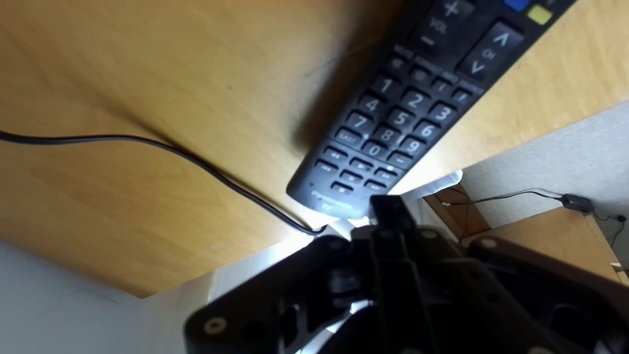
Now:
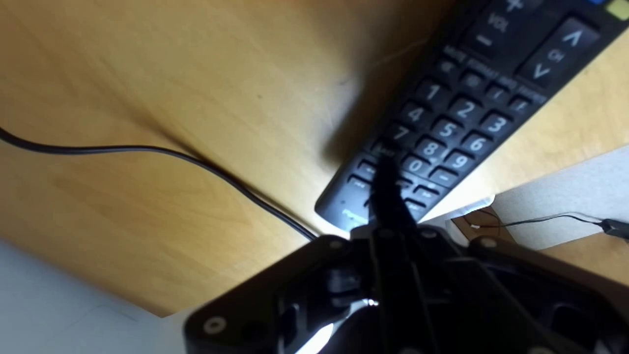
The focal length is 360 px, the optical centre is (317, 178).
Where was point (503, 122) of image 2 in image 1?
[448, 111]
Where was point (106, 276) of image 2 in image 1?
[85, 261]
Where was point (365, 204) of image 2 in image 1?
[332, 187]
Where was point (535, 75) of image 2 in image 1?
[473, 71]
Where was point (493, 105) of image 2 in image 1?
[439, 96]
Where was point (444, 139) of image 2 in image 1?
[399, 126]
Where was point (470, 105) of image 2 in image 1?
[419, 96]
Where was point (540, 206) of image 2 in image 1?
[506, 183]
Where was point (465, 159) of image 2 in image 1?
[417, 144]
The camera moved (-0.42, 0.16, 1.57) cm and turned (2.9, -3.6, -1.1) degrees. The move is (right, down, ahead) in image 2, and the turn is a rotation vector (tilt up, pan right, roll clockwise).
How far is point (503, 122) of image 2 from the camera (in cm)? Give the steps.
Match in image 1: (448, 111)
Lens distortion: small
Without the rotation = (448, 111) rotated by (-2.9, 3.6, 1.1) degrees = (474, 131)
Shift in x = 474 - 503 = -29 px
Pixels from centre = 474 - 317 = 157 px
Depth = (focal length * move right - pixels from centre * move ahead) / shift = (360 * (-0.42) - 157 * 1.57) / (-29) = (-151.2 - 246.49) / (-29) = -397.69 / (-29) = 13.7 cm
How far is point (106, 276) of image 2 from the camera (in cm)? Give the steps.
Match in image 1: (85, 261)
Lens distortion: small
Without the rotation = (85, 261) rotated by (-2.9, 3.6, 1.1) degrees = (112, 273)
Shift in x = 112 - 106 = 6 px, too small to triangulate
Depth ~ 30.9 cm
